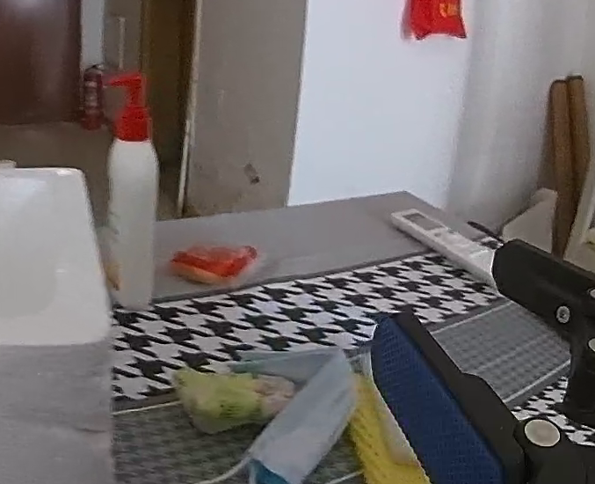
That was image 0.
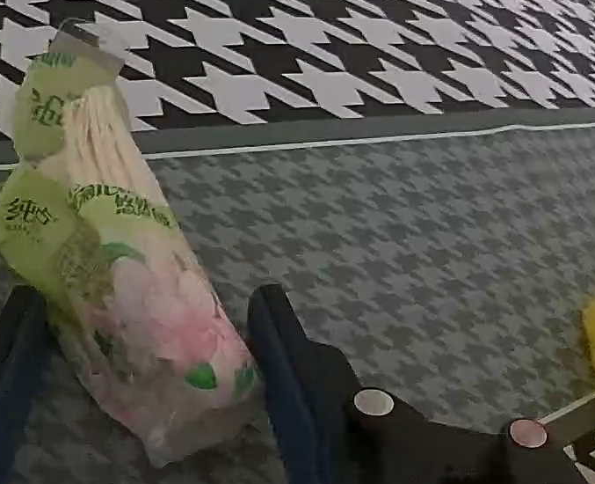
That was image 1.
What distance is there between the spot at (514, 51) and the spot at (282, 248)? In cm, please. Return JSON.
{"answer_cm": 16.9}
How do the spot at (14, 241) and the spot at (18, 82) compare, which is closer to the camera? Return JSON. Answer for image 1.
{"answer": "spot at (14, 241)"}
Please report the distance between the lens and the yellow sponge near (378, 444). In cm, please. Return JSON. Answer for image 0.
{"answer_cm": 33.5}
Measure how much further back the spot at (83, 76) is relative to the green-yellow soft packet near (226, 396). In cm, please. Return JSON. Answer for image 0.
{"answer_cm": 317.0}
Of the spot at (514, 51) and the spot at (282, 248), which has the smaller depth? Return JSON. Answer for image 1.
{"answer": "spot at (282, 248)"}
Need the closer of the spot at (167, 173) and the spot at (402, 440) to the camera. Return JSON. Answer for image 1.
{"answer": "spot at (402, 440)"}
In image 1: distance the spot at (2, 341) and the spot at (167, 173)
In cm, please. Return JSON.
{"answer_cm": 7.6}
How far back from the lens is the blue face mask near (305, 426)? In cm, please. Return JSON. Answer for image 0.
{"answer_cm": 32.6}
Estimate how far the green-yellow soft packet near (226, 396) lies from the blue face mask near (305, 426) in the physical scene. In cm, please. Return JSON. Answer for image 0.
{"answer_cm": 5.3}
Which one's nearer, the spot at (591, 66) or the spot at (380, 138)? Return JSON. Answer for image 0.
{"answer": "spot at (380, 138)"}
